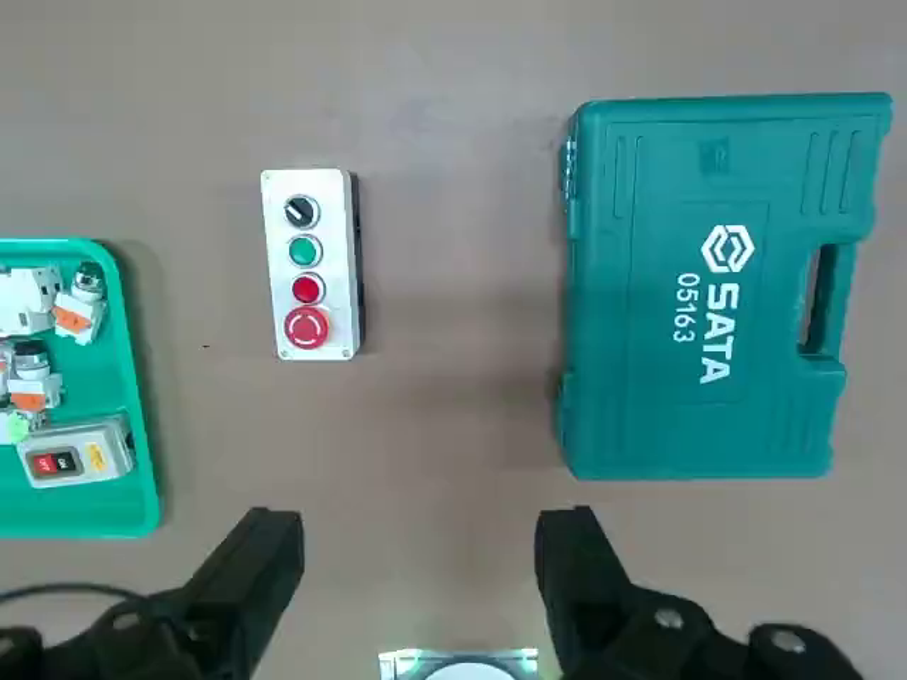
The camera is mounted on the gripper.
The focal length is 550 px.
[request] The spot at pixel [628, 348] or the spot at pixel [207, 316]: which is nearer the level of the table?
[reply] spot at pixel [207, 316]
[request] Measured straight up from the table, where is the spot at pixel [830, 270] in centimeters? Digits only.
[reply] 4.0
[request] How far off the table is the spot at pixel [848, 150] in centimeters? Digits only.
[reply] 6.7
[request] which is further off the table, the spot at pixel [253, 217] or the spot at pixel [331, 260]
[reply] spot at pixel [331, 260]
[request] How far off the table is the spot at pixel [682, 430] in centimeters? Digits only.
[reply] 7.1
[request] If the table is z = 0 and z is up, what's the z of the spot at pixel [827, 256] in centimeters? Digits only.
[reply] 3.6
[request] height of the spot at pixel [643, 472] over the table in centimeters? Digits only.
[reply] 7.2
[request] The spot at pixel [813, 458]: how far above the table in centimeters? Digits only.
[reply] 7.0
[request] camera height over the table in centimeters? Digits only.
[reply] 54.8
